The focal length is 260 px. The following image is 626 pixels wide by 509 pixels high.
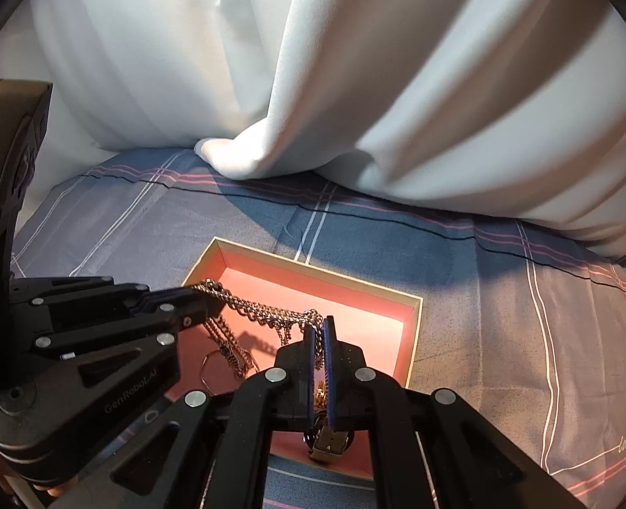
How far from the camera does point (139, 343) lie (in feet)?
0.241

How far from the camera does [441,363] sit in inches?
7.97

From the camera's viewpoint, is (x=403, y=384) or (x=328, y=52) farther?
(x=403, y=384)

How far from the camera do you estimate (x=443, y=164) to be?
0.213 m

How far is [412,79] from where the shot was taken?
145mm

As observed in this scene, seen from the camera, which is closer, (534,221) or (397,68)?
(397,68)

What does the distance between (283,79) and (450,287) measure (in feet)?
0.830

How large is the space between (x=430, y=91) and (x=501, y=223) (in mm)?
269

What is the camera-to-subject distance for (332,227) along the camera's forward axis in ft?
1.027

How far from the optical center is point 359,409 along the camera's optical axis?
6.8cm

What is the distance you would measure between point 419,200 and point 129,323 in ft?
0.903

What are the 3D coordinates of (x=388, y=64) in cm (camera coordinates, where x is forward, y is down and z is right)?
(13.4, -12.7, 4.9)

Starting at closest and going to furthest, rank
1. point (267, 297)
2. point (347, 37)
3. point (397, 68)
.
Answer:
point (347, 37) < point (397, 68) < point (267, 297)

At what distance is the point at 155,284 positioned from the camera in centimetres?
25.9

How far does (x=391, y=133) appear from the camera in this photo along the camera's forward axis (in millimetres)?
188

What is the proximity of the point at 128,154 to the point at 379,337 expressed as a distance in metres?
0.632

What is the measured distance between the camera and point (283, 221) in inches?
12.46

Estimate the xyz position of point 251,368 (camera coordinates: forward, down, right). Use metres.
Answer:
(0.205, 0.098, -0.053)

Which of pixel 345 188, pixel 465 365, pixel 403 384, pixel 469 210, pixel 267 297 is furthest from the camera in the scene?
pixel 345 188

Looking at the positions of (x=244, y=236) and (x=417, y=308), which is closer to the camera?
(x=417, y=308)

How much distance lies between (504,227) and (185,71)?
504mm

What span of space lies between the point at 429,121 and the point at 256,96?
25.6 centimetres

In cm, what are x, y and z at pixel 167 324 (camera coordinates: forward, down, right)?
(9.6, 3.0, -6.2)
